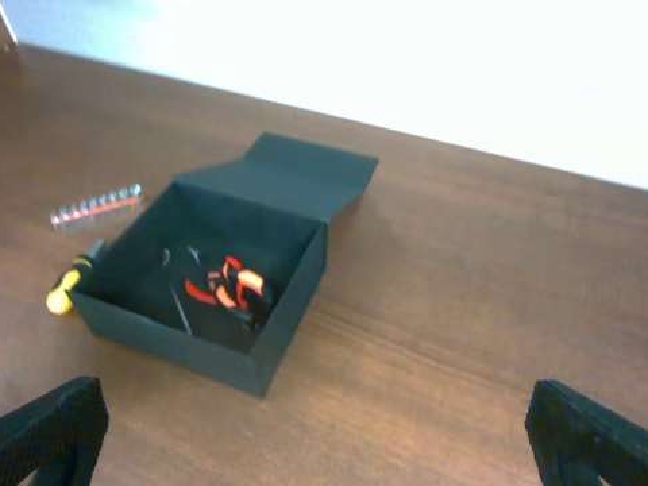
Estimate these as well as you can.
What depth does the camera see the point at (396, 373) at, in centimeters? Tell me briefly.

The distance from the camera to the point at (396, 373) is 45cm.

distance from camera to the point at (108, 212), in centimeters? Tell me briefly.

The camera sees the point at (108, 212) at a depth of 60cm.

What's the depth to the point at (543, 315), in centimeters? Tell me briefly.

The point at (543, 315) is at a depth of 50cm.

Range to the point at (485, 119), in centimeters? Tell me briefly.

The point at (485, 119) lies at roughly 69cm from the camera.

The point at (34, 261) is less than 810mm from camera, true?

yes

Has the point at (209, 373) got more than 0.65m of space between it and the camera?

no

